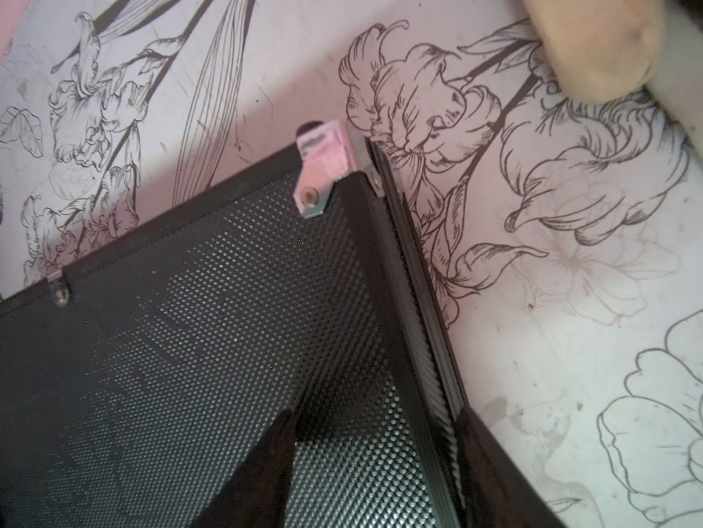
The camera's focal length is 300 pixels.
Input: How far is the cream glove near 600,54 laterally from where the fingertips are? No need to be exact.
Output: The side-to-side move that centers the gripper on the cream glove near 600,54 is 3 inches to the right.
Input: Distance from the end of the fingers to the case near 167,342, please. No need to be exact.
Output: The distance separating the case near 167,342 from the fingertips is 3 inches.
Input: How far past the fingertips, in the pointing direction, is the cream glove near 600,54? No need to be exact.
Output: The approach-axis offset between the TCP and the cream glove near 600,54 is 2 inches.
Input: Camera frame question: should the TCP go up or down to point at the cream glove near 600,54?
Output: To aim directly at the cream glove near 600,54, the end effector must shift, in its own camera frame, up.
